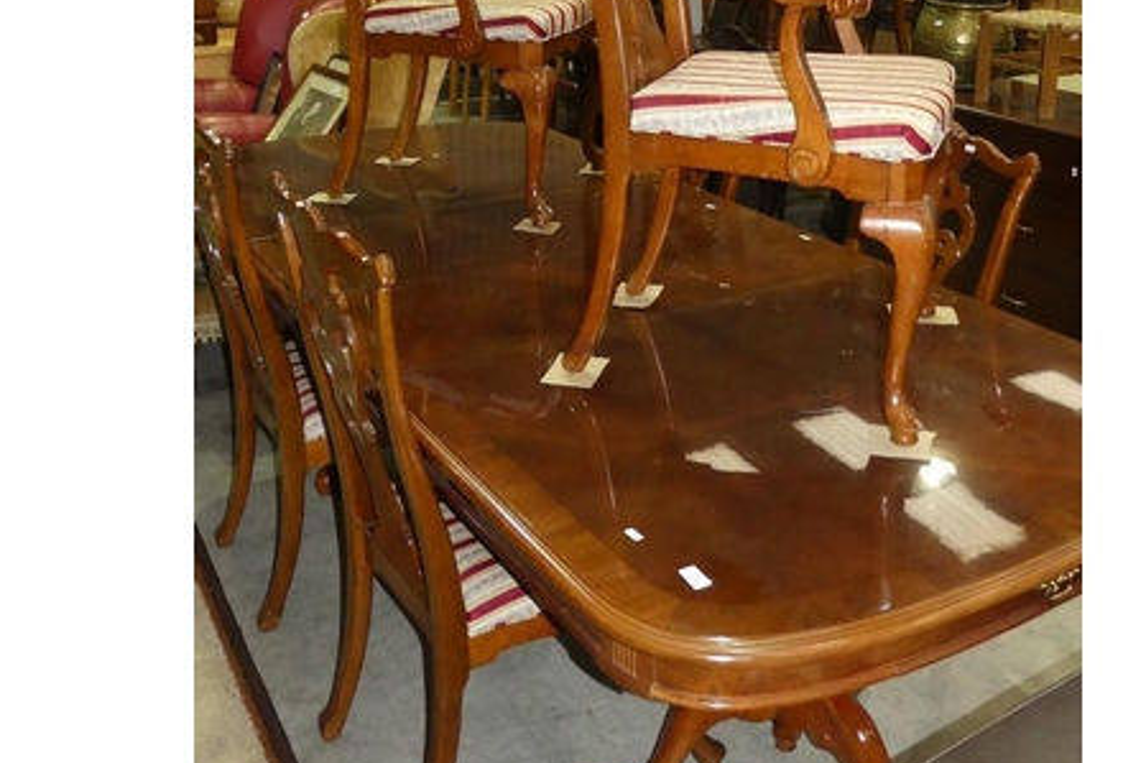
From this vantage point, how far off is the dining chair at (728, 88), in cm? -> ~269.9 centimetres.
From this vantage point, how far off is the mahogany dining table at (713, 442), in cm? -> ~252.8 centimetres.
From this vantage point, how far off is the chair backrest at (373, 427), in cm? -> ~262.2 centimetres.
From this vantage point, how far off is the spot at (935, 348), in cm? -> ~288.7 centimetres.
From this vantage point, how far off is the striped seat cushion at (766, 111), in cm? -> ~263.5 centimetres.
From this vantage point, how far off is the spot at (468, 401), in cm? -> ~266.2 centimetres.
